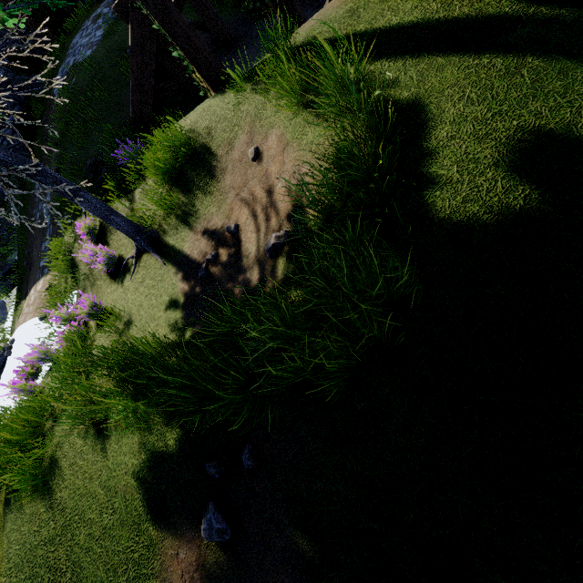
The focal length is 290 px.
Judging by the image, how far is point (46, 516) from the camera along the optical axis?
3.99 meters

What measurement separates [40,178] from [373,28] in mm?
5268

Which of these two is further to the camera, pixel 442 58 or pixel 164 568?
pixel 164 568

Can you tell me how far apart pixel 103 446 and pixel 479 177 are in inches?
208

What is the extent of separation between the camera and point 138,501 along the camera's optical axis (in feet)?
11.0

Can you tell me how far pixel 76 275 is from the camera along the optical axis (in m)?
7.69

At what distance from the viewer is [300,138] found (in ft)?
12.5

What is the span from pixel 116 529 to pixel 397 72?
5.98m

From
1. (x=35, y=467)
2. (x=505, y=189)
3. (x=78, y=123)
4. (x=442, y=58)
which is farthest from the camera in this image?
(x=78, y=123)

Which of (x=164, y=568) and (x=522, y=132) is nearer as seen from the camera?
(x=522, y=132)

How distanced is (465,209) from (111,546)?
16.9 feet

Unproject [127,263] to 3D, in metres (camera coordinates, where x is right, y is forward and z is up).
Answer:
(-3.71, 6.62, 0.63)

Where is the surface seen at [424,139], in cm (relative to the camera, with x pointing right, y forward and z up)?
(120, 265, 138)

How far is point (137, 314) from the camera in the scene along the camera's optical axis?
5.49 meters

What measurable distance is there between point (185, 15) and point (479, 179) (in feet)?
46.5

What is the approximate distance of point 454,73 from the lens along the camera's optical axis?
2.65m

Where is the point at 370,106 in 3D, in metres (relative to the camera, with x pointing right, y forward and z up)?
(0.79, 2.90, 1.85)

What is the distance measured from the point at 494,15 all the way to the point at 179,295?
5.00 metres

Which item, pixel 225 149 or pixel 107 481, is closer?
pixel 107 481

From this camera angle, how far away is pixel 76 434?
159 inches

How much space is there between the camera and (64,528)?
380 cm

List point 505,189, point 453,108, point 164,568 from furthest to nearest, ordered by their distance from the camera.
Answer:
point 164,568
point 453,108
point 505,189

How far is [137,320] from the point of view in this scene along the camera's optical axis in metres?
5.39
